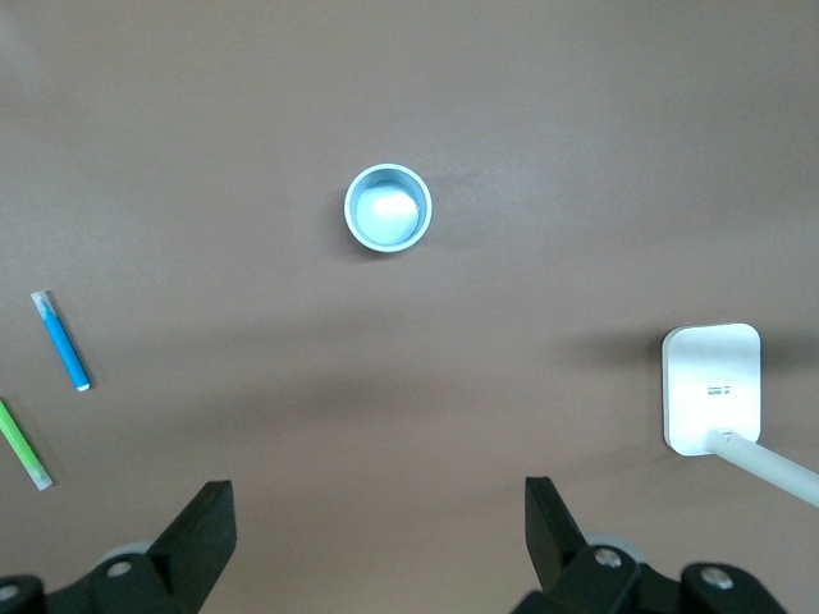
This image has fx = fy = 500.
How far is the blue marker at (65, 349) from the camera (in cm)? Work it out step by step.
Physical size ≈ 13.2 cm
Opposite edges: (37, 292), (85, 390)
Size in pixels = √((85 − 37)² + (390 − 292)²) = 109 px
Depth = focal length × physical size ÷ size in pixels = 500 × 13.2 ÷ 109 = 60.6 cm
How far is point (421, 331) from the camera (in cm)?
62.1
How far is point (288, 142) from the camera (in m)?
0.588
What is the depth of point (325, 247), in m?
0.605
